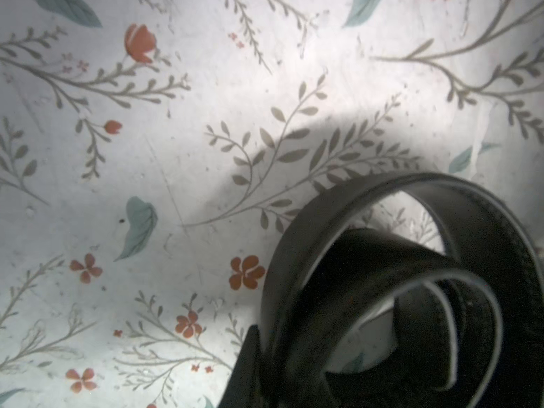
- Please tell me the depth of the point at column 58, row 237 as seen from the camera. (in cm)
- Approx. 9.9 cm.
- The point at column 349, row 361 or the point at column 65, row 85, which one's closer?
- The point at column 65, row 85.
- What's the 3D distance the point at column 65, row 85 to the point at column 153, row 345 in cm?
- Approx. 10.8 cm.
- Could you check which is nearer to the camera, the point at column 210, row 17 or the point at column 153, row 345?
- The point at column 210, row 17.
